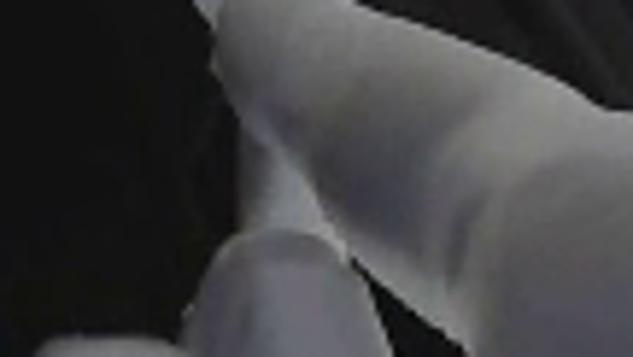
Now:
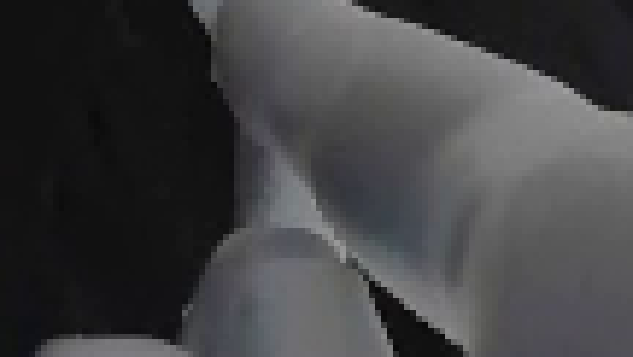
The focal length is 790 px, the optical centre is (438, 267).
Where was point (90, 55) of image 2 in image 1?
[160, 239]
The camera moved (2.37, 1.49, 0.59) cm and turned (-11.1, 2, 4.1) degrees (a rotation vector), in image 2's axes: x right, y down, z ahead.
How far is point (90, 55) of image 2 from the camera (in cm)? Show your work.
Match in image 1: (160, 239)
Lens distortion: too large to triangulate
Depth ~ 50.6 cm
